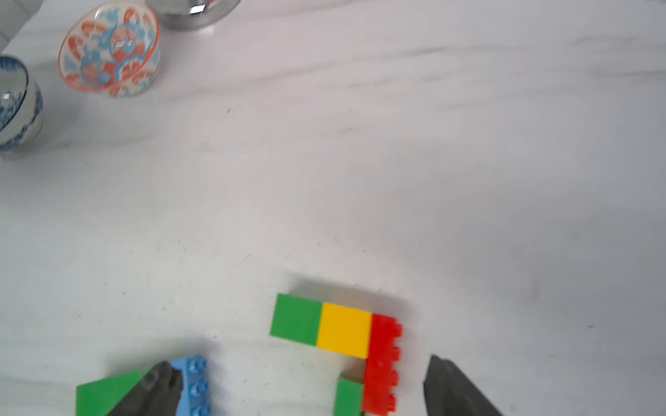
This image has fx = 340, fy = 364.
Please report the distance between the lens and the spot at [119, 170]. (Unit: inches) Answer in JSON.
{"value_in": 14.3}
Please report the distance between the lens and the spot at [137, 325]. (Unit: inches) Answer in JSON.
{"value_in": 12.2}
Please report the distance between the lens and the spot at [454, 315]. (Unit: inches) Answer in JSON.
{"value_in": 11.8}
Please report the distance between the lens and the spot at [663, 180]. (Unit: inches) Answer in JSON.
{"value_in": 12.8}
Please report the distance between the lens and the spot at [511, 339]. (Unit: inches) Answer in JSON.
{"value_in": 11.5}
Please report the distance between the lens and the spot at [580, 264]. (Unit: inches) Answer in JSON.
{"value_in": 12.1}
